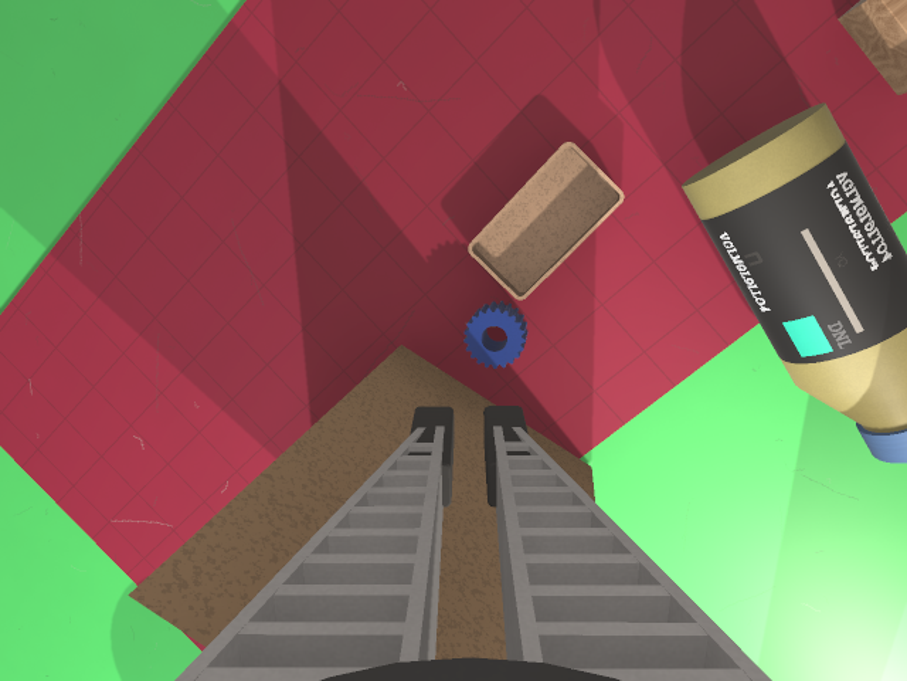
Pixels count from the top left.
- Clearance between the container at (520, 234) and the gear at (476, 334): 0.005 meters
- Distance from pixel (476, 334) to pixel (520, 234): 0.050 meters
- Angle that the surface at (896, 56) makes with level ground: 90 deg
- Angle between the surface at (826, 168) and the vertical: 66 deg
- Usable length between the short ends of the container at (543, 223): 0.061 meters
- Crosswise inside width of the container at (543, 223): 0.032 meters
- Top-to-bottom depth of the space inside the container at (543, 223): 0.012 meters
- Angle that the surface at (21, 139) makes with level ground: 0 deg
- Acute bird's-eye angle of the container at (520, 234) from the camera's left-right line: 47 deg
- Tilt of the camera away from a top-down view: 17 deg
